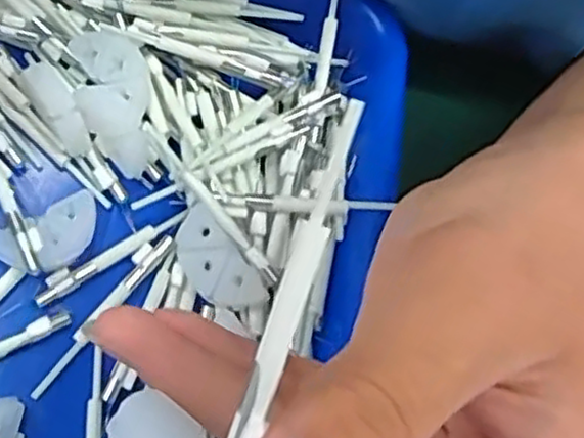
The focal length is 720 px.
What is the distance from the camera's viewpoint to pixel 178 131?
0.260 metres

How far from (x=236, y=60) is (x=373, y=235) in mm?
80

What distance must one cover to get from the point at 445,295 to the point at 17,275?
15.4 centimetres

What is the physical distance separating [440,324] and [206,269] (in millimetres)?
123

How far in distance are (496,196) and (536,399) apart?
3.9cm

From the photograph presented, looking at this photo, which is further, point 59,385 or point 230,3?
point 230,3

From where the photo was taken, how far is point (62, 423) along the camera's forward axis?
22.5 cm

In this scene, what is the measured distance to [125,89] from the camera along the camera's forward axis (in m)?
0.252

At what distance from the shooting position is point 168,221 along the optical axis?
0.254 meters

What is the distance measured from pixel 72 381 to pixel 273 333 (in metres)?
0.132

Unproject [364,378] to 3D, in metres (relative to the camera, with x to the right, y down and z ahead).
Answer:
(0.011, 0.026, 0.124)

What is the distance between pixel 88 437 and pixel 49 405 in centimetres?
1.6

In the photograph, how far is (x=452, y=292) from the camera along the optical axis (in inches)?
5.38

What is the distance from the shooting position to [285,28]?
0.283m

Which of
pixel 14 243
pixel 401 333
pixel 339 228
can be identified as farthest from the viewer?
pixel 339 228

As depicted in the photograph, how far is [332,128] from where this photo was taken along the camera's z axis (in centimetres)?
27.3

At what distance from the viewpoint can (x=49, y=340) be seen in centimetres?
23.2

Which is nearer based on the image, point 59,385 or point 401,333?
point 401,333

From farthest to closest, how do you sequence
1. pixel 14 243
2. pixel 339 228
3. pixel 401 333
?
pixel 339 228 → pixel 14 243 → pixel 401 333

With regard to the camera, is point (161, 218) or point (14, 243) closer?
point (14, 243)

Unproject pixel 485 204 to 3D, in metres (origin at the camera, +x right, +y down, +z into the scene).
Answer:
(0.038, -0.003, 0.155)

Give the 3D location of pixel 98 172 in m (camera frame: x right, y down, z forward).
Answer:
(-0.069, -0.017, 0.251)

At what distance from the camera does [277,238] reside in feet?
0.836
